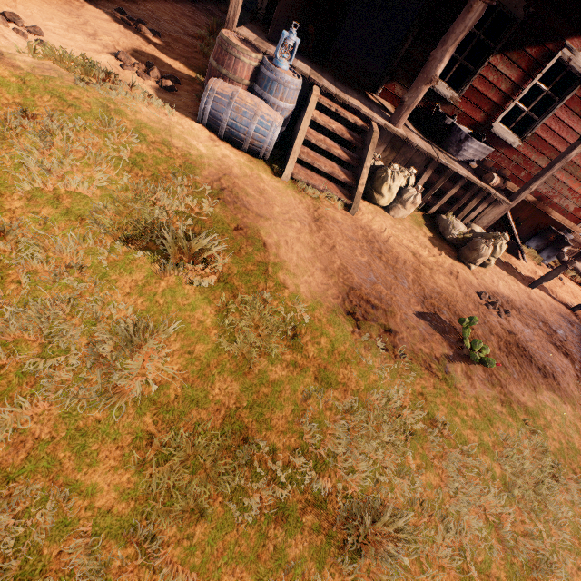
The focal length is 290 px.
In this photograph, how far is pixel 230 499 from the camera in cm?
203

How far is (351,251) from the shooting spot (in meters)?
3.89

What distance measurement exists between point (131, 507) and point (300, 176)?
405 cm

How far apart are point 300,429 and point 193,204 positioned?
92.5 inches

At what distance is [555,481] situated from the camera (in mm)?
3295

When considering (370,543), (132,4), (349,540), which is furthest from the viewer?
(132,4)

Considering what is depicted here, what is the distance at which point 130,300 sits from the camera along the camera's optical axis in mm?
2289

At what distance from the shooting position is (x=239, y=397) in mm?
2328

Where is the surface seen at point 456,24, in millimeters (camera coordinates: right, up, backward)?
(2422, 3894, -4246)

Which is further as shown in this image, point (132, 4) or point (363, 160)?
point (132, 4)

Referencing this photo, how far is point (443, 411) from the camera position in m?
3.11

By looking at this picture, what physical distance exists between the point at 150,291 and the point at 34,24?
4.03 meters

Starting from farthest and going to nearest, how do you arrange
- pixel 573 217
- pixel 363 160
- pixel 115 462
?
pixel 573 217
pixel 363 160
pixel 115 462

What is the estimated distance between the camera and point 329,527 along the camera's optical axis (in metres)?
2.17

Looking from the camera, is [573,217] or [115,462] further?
[573,217]

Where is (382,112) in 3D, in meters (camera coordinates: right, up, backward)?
(1.76, 3.41, -5.56)

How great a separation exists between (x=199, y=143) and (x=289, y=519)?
390 centimetres

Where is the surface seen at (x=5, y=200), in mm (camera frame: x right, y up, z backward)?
(-2212, 702, -2258)

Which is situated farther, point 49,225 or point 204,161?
point 204,161

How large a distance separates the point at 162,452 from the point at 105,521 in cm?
45

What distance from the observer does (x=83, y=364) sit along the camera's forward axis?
2037 mm

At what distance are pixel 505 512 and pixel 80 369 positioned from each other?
3.89 m

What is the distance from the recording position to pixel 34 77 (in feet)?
9.23
